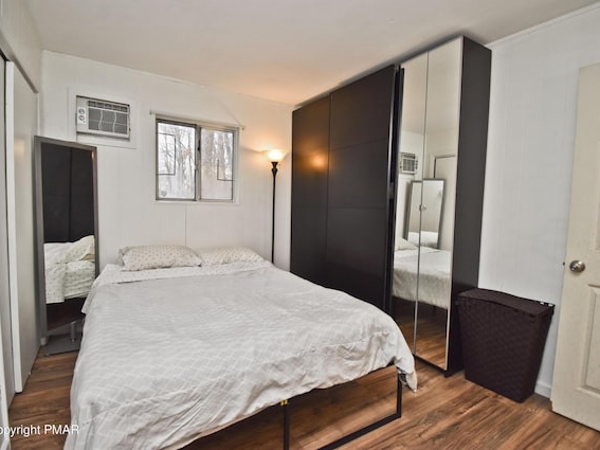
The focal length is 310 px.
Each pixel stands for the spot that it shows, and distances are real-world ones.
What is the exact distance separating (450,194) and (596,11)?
1368mm

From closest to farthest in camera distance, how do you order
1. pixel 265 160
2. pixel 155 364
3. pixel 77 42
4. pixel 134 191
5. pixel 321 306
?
pixel 155 364
pixel 321 306
pixel 77 42
pixel 134 191
pixel 265 160

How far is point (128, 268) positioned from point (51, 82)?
1.82 metres

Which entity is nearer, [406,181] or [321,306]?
[321,306]

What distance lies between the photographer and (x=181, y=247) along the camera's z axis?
10.2ft

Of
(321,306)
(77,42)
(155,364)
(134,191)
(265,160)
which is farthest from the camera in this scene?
(265,160)

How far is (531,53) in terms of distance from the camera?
7.59 feet

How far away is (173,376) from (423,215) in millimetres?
2159

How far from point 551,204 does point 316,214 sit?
6.73 ft

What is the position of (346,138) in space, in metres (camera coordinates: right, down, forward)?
(0.46, -0.87, 3.13)

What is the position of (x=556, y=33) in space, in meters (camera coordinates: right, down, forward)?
(1.74, -1.30, 2.20)

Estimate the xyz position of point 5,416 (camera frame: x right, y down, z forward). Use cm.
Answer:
(-145, 94, 145)

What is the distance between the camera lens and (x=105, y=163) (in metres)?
2.94

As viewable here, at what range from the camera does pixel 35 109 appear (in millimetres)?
2463

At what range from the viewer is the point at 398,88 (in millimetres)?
2705

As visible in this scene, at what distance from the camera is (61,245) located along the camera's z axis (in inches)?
101

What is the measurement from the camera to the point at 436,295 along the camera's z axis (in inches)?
99.2

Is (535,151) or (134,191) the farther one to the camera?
(134,191)

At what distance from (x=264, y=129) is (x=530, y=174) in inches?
109

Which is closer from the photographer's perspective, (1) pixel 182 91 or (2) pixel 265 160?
(1) pixel 182 91

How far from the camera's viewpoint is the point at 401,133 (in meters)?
2.68

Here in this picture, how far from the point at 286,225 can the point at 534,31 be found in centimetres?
294

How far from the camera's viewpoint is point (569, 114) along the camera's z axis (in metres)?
2.15
